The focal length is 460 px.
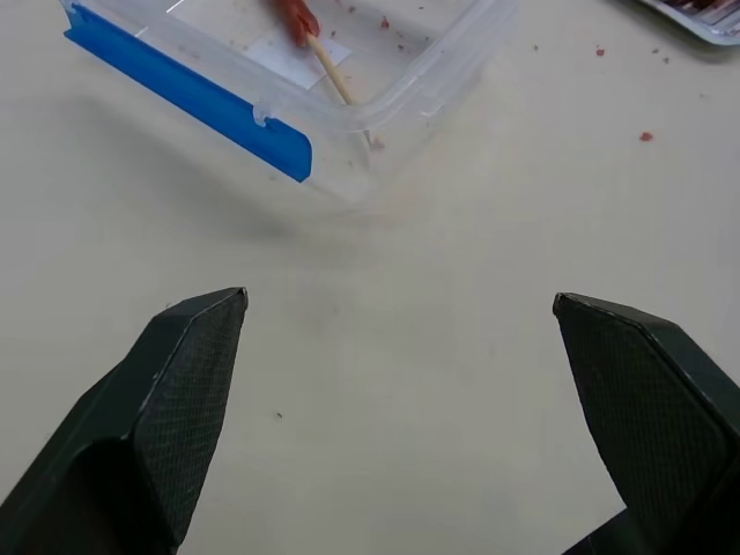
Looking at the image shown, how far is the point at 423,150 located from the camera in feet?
0.726

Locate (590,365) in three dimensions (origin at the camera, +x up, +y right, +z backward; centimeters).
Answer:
(-1.6, 4.2, -8.6)

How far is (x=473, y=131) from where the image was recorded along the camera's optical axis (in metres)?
0.225

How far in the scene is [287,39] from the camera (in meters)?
0.265

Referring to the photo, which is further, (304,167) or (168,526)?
(304,167)

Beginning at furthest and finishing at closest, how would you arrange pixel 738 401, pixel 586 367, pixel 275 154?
pixel 275 154, pixel 586 367, pixel 738 401

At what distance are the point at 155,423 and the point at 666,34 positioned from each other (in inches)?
12.34

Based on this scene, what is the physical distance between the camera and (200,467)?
0.073 meters

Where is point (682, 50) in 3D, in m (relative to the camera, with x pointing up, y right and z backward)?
(0.125, 0.169, -0.243)

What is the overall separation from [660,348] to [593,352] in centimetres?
1.7

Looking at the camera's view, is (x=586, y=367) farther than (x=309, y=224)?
No

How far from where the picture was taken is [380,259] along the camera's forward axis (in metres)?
0.194

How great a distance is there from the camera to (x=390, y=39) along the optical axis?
10.22 inches

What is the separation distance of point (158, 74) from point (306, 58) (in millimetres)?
92

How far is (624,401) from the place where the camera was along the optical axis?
7.4 cm

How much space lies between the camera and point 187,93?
188mm

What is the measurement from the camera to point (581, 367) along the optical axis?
8.9 centimetres

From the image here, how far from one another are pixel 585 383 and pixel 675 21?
0.270 m

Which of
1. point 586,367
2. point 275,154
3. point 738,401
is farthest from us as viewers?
point 275,154

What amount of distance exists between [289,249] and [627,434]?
0.499 ft

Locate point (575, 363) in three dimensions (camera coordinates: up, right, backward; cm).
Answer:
(-1.7, 4.1, -9.1)

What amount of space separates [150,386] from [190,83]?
0.164 m

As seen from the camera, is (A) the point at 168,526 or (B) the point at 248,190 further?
(B) the point at 248,190
